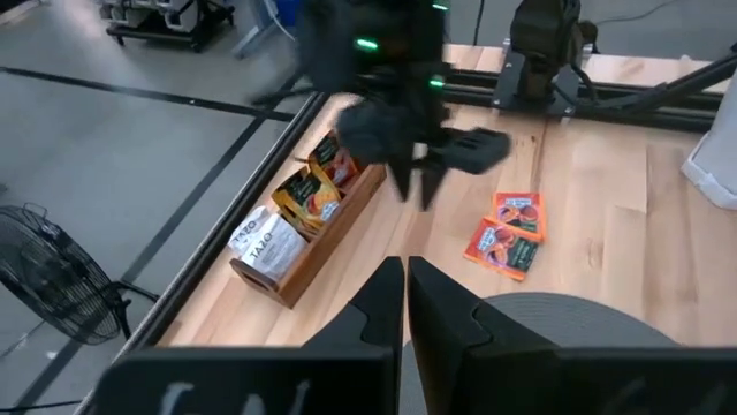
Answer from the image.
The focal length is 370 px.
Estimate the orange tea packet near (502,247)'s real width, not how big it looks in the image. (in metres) around 0.076 m
